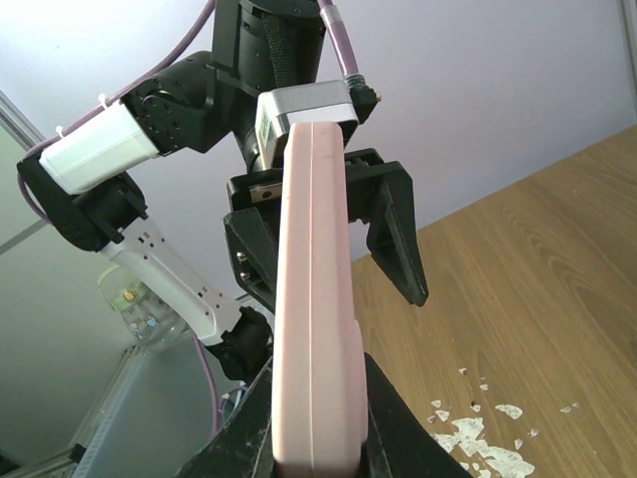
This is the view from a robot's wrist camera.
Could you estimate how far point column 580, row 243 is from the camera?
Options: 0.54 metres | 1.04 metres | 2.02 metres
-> 0.54 metres
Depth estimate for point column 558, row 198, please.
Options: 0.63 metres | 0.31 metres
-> 0.63 metres
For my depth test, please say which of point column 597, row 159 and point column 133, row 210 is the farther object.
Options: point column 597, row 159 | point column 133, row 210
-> point column 597, row 159
